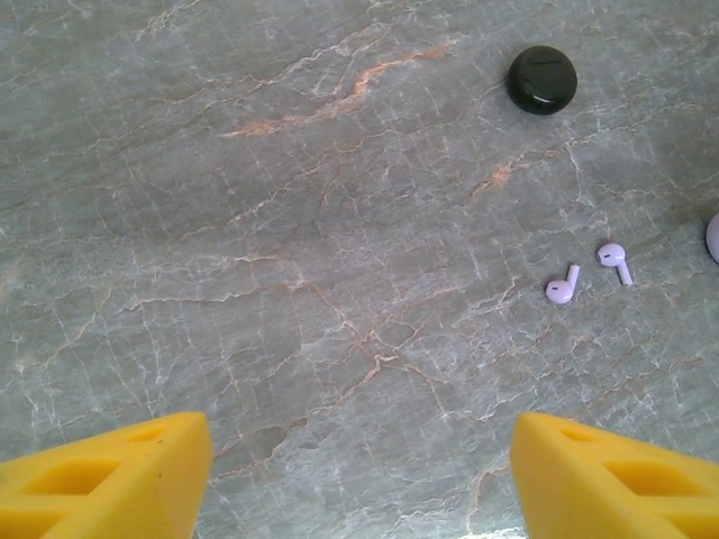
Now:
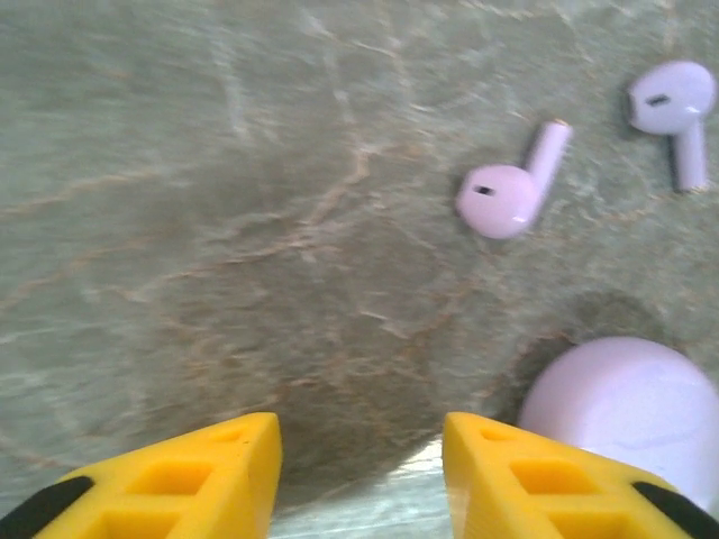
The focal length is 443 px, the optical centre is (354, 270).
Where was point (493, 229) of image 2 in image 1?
[559, 300]
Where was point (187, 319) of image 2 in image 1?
[467, 333]
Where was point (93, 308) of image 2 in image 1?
[442, 329]
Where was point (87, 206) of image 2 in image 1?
[439, 298]
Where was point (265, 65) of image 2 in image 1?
[483, 255]
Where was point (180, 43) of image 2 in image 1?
[460, 251]
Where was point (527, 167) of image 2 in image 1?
[566, 280]
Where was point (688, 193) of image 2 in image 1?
[627, 285]
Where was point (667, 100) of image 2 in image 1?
[610, 255]
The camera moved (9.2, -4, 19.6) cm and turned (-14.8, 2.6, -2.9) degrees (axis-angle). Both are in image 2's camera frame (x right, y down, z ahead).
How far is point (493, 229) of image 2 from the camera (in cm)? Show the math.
In image 1: (559, 300)
Lens distortion: small
Without the rotation = (559, 300) rotated by (14.8, -2.6, 2.9) degrees = (539, 195)
Disparity in x = 539 − 493 = 46 px
Pixels from centre = 539 − 354 = 185 px
Depth = (focal length × move right − pixels from centre × move ahead) ÷ disparity = (443 × 9.2 − 185 × 19.6) ÷ 46 = (4075.6 − 3626) ÷ 46 = 449.6 ÷ 46 = 9.8 cm
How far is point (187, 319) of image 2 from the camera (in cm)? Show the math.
In image 1: (467, 333)
Lens distortion: small
Without the rotation = (467, 333) rotated by (14.8, -2.6, 2.9) degrees = (445, 223)
Disparity in x = 445 − 187 = 258 px
Pixels from centre = 445 − 354 = 91 px
Depth = (focal length × move right − pixels from centre × move ahead) ÷ disparity = (443 × 9.2 − 91 × 19.6) ÷ 258 = (4075.6 − 1783.6) ÷ 258 = 2292 ÷ 258 = 8.9 cm
